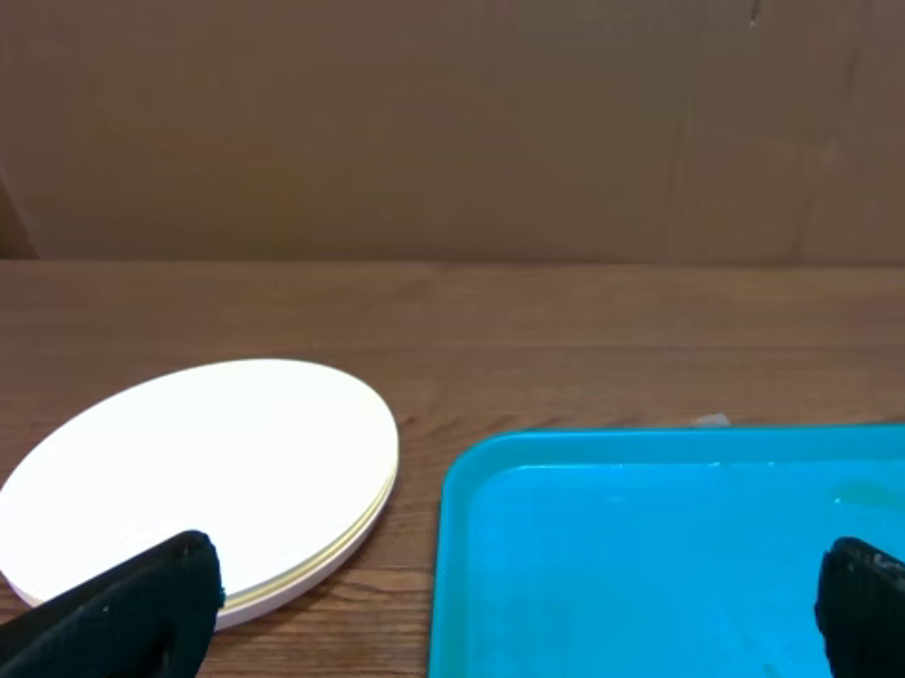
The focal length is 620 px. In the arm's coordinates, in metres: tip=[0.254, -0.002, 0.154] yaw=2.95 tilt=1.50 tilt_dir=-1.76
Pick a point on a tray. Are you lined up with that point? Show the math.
Tray: pixel (673, 554)
Spot straight below the gripper: below the image
Offset right in the image: about 0.082 m
Offset up in the image: about 0.148 m
Image right, in the arm's axes = (cos(yaw), sin(yaw)) = (cos(2.95), sin(2.95)) = (-0.982, 0.190)
Image up, in the arm's axes = (-sin(yaw), cos(yaw)) = (-0.190, -0.982)
Move = offset right * image right + offset up * image up = 0.082 * (-0.982, 0.190) + 0.148 * (-0.190, -0.982) = (-0.109, -0.130) m
Goal = tip + move = (0.254, -0.002) + (-0.109, -0.130) = (0.145, -0.132) m
Length of the move = sqrt((-0.109)^2 + (-0.130)^2) = 0.170 m
Lined up (within 0.02 m)? 0.170 >= 0.02, so no
